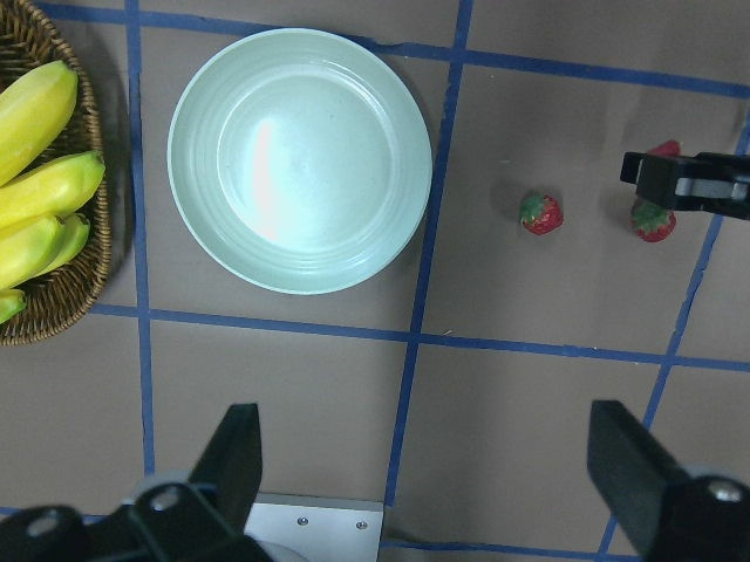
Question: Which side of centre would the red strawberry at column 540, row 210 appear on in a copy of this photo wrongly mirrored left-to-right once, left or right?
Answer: left

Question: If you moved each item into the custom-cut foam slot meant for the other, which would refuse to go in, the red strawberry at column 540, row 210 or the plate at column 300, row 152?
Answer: the plate

